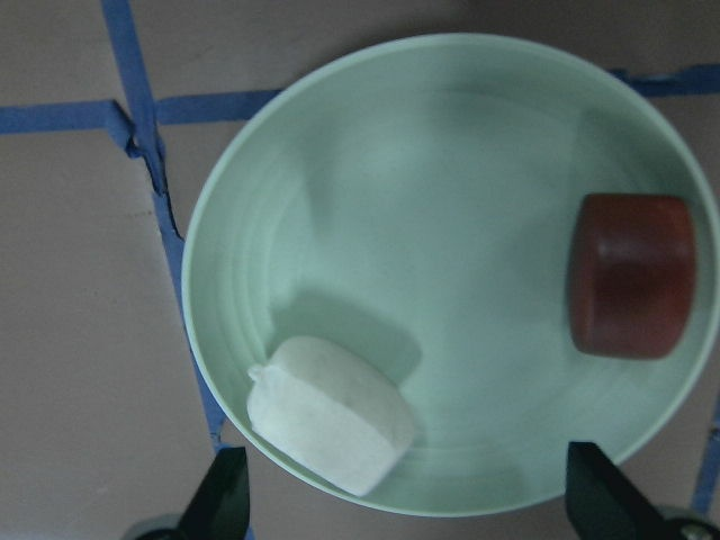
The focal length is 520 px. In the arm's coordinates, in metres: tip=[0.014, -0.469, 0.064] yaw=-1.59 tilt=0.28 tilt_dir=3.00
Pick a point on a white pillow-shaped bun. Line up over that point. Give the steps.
White pillow-shaped bun: at (331, 413)
Going straight down, the gripper lands at: (397, 343)
Gap right in the image ≈ -0.025 m
Gap up in the image ≈ -0.006 m
Image right, in the arm's axes = (cos(yaw), sin(yaw)) = (cos(-1.59), sin(-1.59)) = (-0.019, -1.000)
Image up, in the arm's axes = (-sin(yaw), cos(yaw)) = (1.000, -0.019)
Move = gap right × image right + gap up × image up = -0.025 × (-0.019, -1.000) + (-0.006) × (1.000, -0.019) = (-0.006, 0.025) m
New position = tip + move = (0.014, -0.469) + (-0.006, 0.025) = (0.008, -0.444) m
Distance to move = √((-0.006)² + 0.025²) = 0.026 m
Lined up before the move (within 0.02 m)? 0.026 ≥ 0.02, so no
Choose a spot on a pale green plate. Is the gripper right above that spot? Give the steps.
Pale green plate: at (449, 135)
Going straight down, the gripper lands at: (397, 343)
Gap right in the image ≈ 0.017 m
Gap up in the image ≈ 0.087 m
Image right, in the arm's axes = (cos(yaw), sin(yaw)) = (cos(-1.59), sin(-1.59)) = (-0.019, -1.000)
Image up, in the arm's axes = (-sin(yaw), cos(yaw)) = (1.000, -0.019)
Move = gap right × image right + gap up × image up = 0.017 × (-0.019, -1.000) + 0.087 × (1.000, -0.019) = (0.087, -0.019) m
New position = tip + move = (0.014, -0.469) + (0.087, -0.019) = (0.101, -0.488) m
Distance to move = √(0.087² + (-0.019)²) = 0.089 m
Lined up (within 0.02 m)? 0.089 ≥ 0.02, so no
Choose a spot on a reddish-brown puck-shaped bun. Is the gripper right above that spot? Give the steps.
Reddish-brown puck-shaped bun: at (631, 277)
Going straight down, the gripper lands at: (397, 343)
Gap right in the image ≈ 0.073 m
Gap up in the image ≈ 0.047 m
Image right, in the arm's axes = (cos(yaw), sin(yaw)) = (cos(-1.59), sin(-1.59)) = (-0.019, -1.000)
Image up, in the arm's axes = (-sin(yaw), cos(yaw)) = (1.000, -0.019)
Move = gap right × image right + gap up × image up = 0.073 × (-0.019, -1.000) + 0.047 × (1.000, -0.019) = (0.046, -0.074) m
New position = tip + move = (0.014, -0.469) + (0.046, -0.074) = (0.060, -0.543) m
Distance to move = √(0.046² + (-0.074)²) = 0.087 m
Lined up (within 0.02 m)? 0.087 ≥ 0.02, so no
